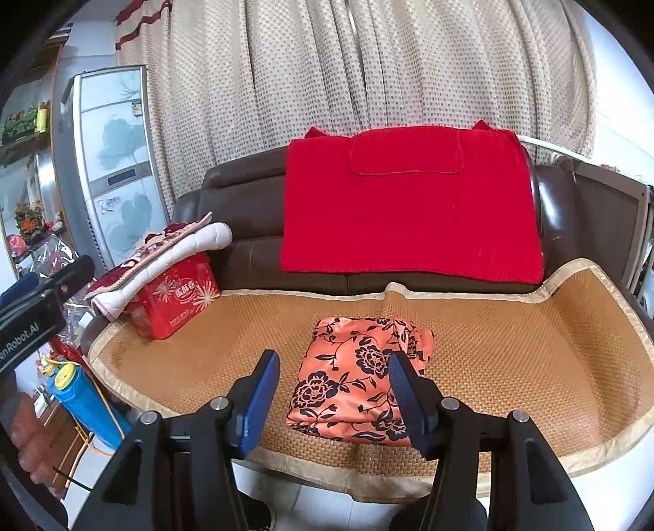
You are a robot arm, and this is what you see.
- front-most of the surface at (482, 398), the surface at (240, 159): surface at (482, 398)
- the surface at (282, 315) distance from viewpoint (cm): 69.2
- sensor-to-surface at (157, 336) distance (cm): 65.7
- point-to-point distance the surface at (282, 315)–the surface at (240, 159) (cm): 69.7
- the surface at (161, 126) vs the surface at (294, 353) farther: surface at (161, 126)
